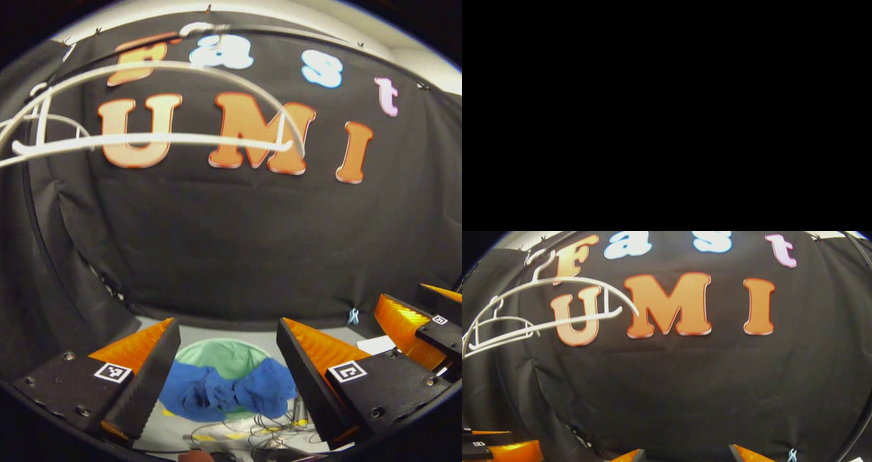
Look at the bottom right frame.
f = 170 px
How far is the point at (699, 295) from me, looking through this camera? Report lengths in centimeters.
About 71.8 centimeters.
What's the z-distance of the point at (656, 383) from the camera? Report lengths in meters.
About 0.789 meters.
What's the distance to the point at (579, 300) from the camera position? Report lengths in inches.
About 30.1 inches.
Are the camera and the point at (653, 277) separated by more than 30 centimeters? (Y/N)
Y.
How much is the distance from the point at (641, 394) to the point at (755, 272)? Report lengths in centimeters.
About 88.8 centimeters.
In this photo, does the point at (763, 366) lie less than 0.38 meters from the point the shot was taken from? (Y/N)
N.
